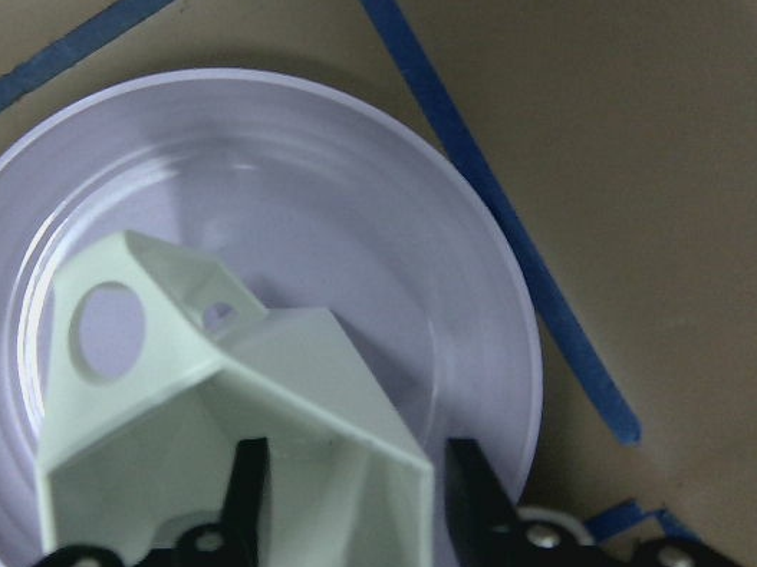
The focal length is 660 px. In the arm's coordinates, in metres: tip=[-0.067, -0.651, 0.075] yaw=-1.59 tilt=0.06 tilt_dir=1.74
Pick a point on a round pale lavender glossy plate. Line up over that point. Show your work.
Round pale lavender glossy plate: at (424, 217)
Where the gripper would land: (364, 470)
Offset right in the picture ≈ 0.020 m
Offset up in the picture ≈ 0.055 m
Picture right, in the arm's axes = (cos(yaw), sin(yaw)) = (cos(-1.59), sin(-1.59)) = (-0.019, -1.000)
Picture up, in the arm's axes = (-sin(yaw), cos(yaw)) = (1.000, -0.019)
Move = offset right * picture right + offset up * picture up = 0.020 * (-0.019, -1.000) + 0.055 * (1.000, -0.019) = (0.055, -0.021) m
Goal = tip + move = (-0.067, -0.651) + (0.055, -0.021) = (-0.012, -0.672) m
Length of the move = sqrt(0.055^2 + (-0.021)^2) = 0.059 m
Lined up to begin with (within 0.02 m)? 0.059 >= 0.02, so no
